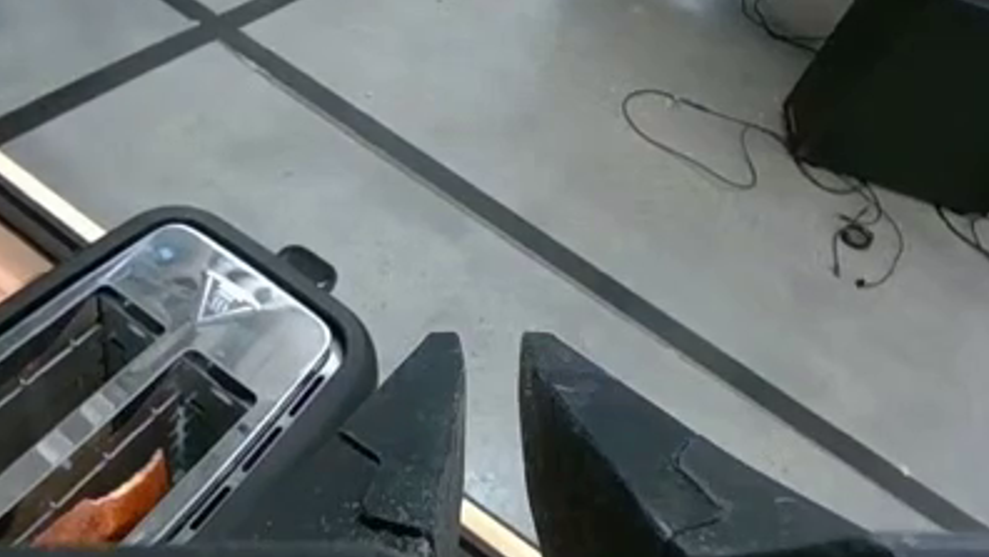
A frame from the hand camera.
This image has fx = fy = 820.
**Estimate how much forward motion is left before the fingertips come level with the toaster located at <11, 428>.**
16.0 cm

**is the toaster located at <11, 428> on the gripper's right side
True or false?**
False

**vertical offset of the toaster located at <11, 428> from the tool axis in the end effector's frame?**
Down by 11.5 cm

